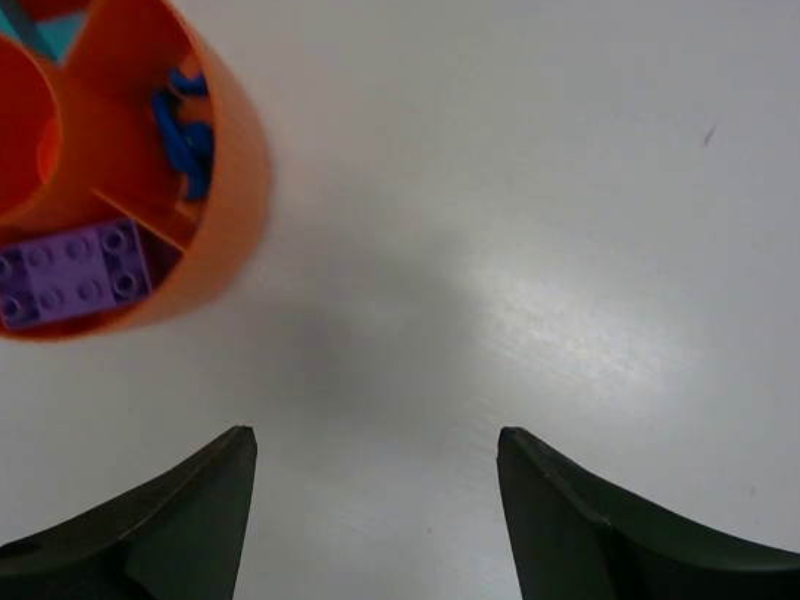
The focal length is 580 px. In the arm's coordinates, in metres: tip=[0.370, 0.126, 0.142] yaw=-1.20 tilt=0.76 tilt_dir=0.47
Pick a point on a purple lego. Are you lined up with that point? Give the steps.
Purple lego: at (83, 271)
Going straight down, the gripper lands at: (405, 366)
Gap right in the image ≈ -0.121 m
Gap up in the image ≈ 0.047 m
Image right, in the arm's axes = (cos(yaw), sin(yaw)) = (cos(-1.20), sin(-1.20)) = (0.362, -0.932)
Image up, in the arm's axes = (-sin(yaw), cos(yaw)) = (0.932, 0.362)
Move = gap right * image right + gap up * image up = -0.121 * (0.362, -0.932) + 0.047 * (0.932, 0.362) = (0.000, 0.130) m
Target = tip + move = (0.370, 0.126) + (0.000, 0.130) = (0.370, 0.256) m
Length of the move = sqrt(0.000^2 + 0.130^2) = 0.130 m
Lined up (within 0.02 m)? 0.130 >= 0.02, so no
